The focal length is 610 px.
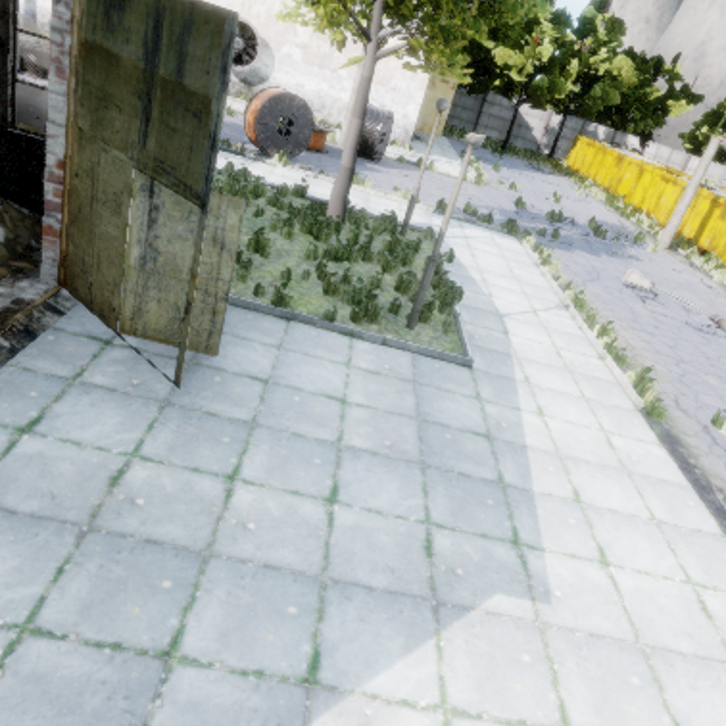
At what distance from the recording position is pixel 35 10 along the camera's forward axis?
28.9 metres

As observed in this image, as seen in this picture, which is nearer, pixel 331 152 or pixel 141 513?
pixel 141 513

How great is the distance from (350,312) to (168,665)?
673 centimetres

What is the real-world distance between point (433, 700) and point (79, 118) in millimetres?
7144

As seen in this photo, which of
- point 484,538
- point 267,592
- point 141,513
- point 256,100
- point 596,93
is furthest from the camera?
point 596,93

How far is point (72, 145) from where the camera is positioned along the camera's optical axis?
24.7 feet

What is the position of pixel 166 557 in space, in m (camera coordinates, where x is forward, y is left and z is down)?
(5.06, 1.60, 1.59)

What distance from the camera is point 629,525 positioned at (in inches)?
284

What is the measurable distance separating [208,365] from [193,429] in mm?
1394

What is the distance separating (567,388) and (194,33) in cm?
760

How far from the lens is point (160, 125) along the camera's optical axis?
6.32m

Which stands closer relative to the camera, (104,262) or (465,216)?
(104,262)

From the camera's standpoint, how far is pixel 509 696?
4751mm

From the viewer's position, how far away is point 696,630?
19.5 feet

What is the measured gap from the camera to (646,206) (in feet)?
111

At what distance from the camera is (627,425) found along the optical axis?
9630 millimetres

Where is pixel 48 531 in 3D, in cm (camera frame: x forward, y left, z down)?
(500, 250, 134)

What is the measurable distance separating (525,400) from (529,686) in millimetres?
5120

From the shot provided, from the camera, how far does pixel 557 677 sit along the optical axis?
198 inches

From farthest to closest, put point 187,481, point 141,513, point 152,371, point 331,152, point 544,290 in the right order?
point 331,152
point 544,290
point 152,371
point 187,481
point 141,513

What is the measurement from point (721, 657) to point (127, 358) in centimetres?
707

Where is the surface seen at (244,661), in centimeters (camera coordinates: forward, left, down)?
(444, 84, 214)

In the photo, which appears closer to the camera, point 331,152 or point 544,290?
point 544,290
